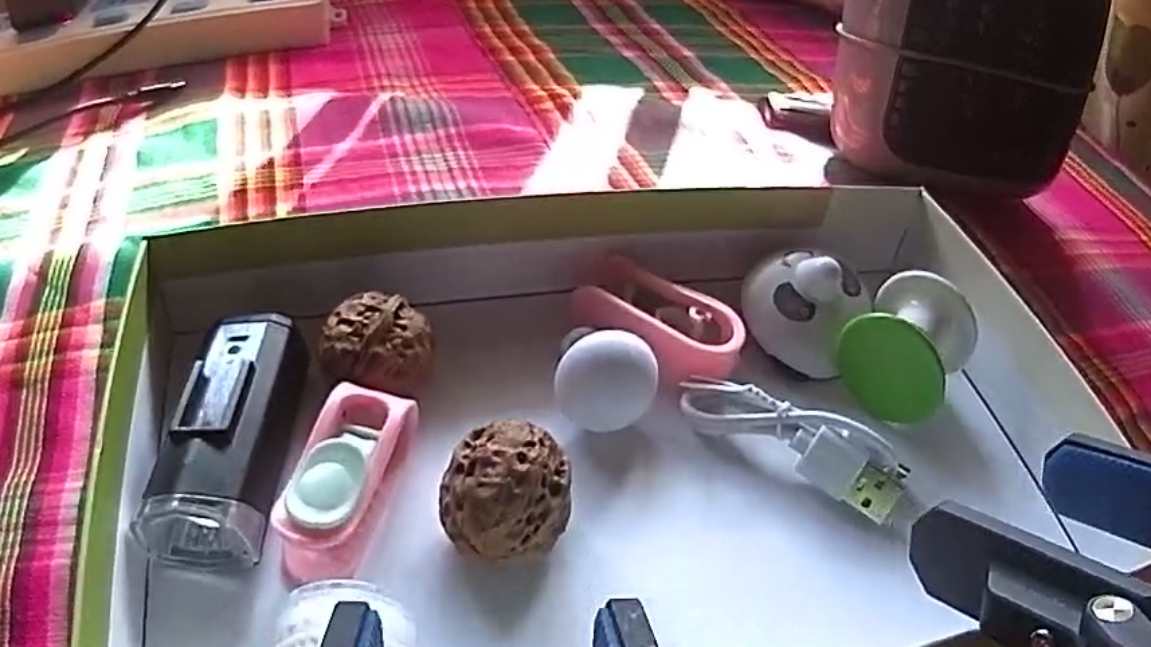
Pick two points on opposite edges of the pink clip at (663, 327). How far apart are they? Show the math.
Actual span ≈ 4.6 cm
Opposite edges: (579, 287), (736, 362)
Span in the image = √((736 - 579)² + (362 - 287)²) = 174 px
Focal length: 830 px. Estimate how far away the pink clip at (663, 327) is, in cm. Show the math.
Depth = focal length · actual span / span in the image = 830 · 4.6 / 174 = 21.9 cm
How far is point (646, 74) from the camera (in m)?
0.363
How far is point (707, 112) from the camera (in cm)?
33.6
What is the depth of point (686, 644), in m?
0.168
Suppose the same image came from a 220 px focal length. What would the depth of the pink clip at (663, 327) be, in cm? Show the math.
Depth = focal length · actual span / span in the image = 220 · 4.6 / 174 = 5.8 cm
